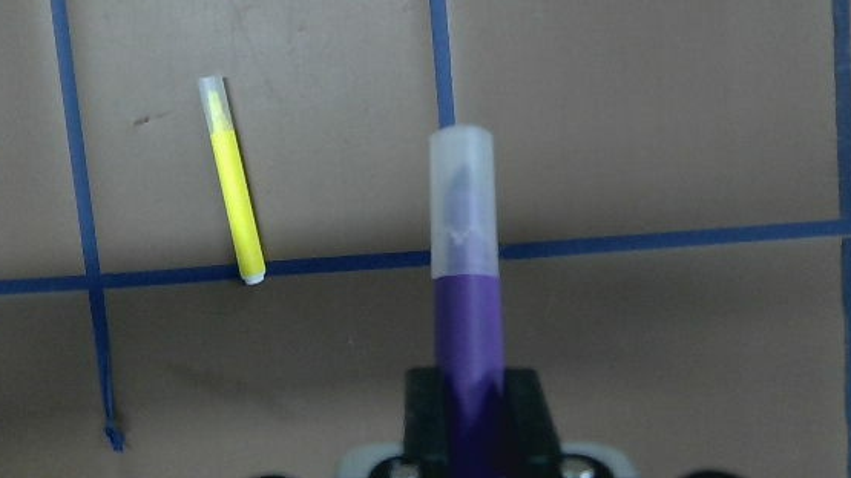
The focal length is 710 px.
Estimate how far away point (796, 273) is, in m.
0.44
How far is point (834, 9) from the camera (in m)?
0.42
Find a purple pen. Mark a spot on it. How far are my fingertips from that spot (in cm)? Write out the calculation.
Where the fingertips would meet: at (478, 404), depth ≈ 16.0 cm
Purple pen: at (462, 166), depth ≈ 16.5 cm
Forward = object depth - fingertip depth = 16.5 - 16.0 = 0.5 cm
Right of the fingertips ≈ -0.4 cm
Down from the fingertips ≈ -5.4 cm
Total distance = √(forward² + right² + down²) = √(0.5² + (-0.4)² + (-5.4)²) = 5.4 cm
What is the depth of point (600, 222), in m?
0.44
